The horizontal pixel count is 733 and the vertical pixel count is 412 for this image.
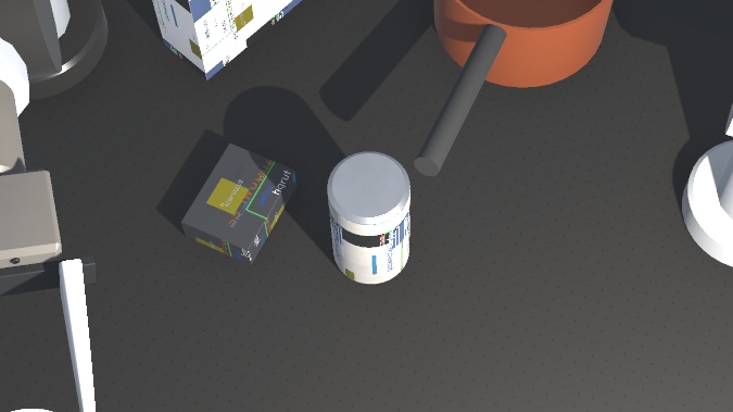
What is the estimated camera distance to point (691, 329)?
1.113m

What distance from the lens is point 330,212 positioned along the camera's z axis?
1.064m

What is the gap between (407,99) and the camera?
122.6 centimetres

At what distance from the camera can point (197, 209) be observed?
1143 millimetres

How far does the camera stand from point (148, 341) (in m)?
1.120

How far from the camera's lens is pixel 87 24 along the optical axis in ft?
4.034

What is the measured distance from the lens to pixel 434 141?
106.3cm

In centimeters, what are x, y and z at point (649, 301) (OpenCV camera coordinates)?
(24.3, 8.2, 112.6)

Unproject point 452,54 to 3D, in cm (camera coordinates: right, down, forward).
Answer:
(8.1, -14.2, 124.1)

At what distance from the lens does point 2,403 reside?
43.20 inches

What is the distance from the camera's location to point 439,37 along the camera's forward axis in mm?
1255

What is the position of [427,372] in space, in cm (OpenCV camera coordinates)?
(5.1, 13.8, 110.1)
